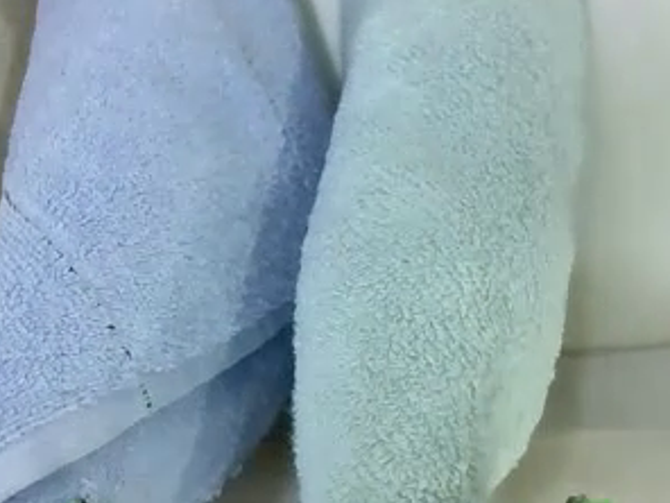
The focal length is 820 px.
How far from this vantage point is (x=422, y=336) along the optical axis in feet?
0.47

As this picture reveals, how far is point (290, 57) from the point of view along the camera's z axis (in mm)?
223

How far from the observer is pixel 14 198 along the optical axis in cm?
17.6

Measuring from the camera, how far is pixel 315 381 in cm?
14.3

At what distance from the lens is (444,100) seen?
0.584 ft

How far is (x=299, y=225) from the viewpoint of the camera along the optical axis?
0.659 feet

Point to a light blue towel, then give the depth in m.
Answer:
[145,259], 0.166 m

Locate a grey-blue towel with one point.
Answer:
(440, 259)

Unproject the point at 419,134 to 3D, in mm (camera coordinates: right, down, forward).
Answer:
(18, -25, 172)

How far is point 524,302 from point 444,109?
46 mm

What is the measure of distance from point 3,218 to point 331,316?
0.08 meters

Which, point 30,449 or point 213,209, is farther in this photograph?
point 213,209

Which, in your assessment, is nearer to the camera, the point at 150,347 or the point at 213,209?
the point at 150,347

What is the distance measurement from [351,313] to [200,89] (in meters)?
0.08

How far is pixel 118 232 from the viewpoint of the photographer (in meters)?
0.17

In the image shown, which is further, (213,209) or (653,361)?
(653,361)

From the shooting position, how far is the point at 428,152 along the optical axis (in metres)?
0.17

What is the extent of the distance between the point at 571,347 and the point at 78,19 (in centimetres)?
20.9

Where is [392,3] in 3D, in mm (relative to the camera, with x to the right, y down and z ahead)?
(15, -63, 201)
